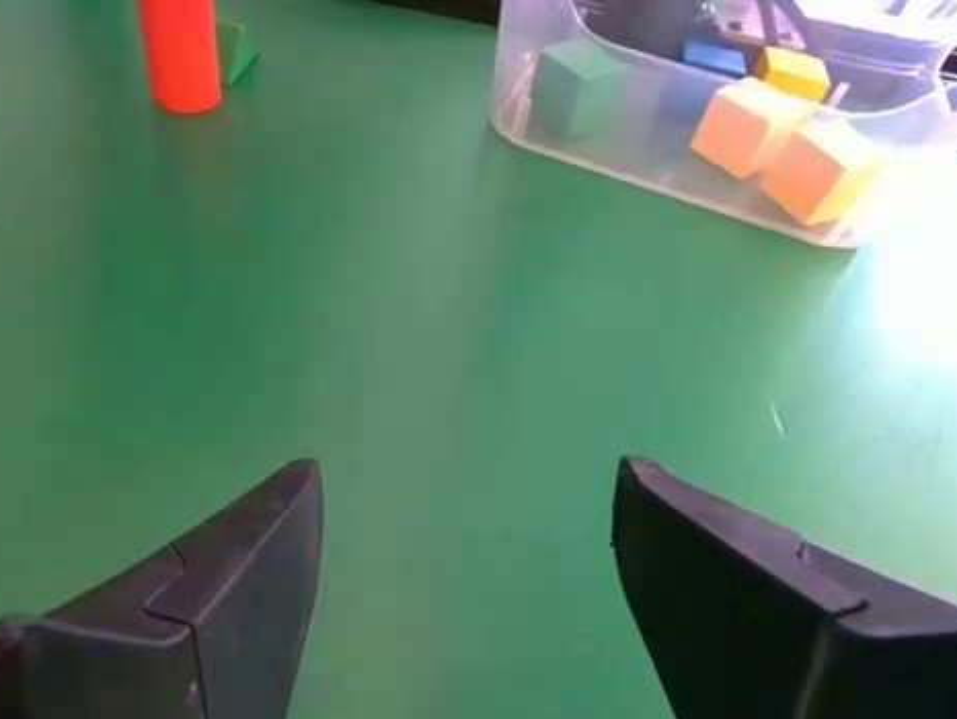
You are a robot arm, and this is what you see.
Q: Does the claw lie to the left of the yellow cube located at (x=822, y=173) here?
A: Yes.
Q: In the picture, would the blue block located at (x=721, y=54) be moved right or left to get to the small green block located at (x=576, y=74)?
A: left
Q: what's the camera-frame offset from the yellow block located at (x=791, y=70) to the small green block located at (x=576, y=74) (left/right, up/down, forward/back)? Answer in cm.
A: 11.5 to the left, 2.0 down, 4.0 back
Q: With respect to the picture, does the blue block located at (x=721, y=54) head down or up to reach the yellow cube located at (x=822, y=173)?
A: down
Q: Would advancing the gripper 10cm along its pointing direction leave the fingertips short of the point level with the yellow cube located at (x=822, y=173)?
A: Yes.
